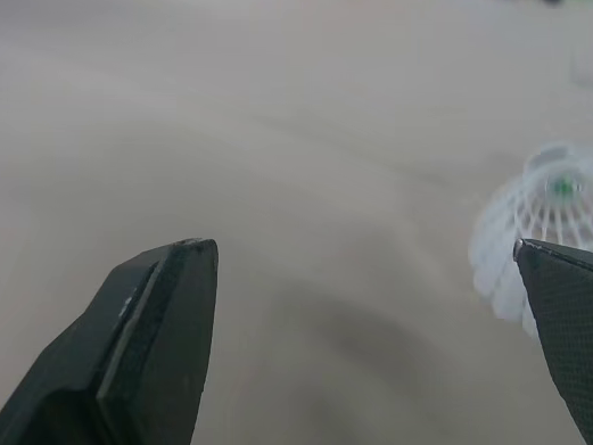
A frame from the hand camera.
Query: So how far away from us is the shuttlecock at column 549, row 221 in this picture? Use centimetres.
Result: 17.0cm
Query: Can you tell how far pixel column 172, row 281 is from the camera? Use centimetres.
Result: 7.4cm
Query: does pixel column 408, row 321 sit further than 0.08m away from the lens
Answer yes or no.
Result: Yes
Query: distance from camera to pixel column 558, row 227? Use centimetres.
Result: 16.9cm
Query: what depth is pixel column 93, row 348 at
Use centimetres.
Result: 6.0cm
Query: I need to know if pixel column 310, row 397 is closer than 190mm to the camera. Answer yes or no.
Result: Yes
